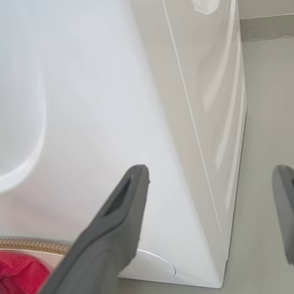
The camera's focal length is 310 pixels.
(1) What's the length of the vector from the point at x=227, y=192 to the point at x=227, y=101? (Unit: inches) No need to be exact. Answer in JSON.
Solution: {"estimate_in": 5}
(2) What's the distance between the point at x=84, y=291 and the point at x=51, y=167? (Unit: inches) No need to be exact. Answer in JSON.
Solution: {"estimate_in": 10}
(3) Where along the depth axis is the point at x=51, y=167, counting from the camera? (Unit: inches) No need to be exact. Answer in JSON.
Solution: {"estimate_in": 12}
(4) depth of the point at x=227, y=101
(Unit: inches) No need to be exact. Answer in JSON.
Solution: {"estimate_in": 18}
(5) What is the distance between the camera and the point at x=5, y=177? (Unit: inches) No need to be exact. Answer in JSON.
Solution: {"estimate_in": 14}
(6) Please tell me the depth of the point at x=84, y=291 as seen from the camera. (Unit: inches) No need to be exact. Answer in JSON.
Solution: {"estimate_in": 3}
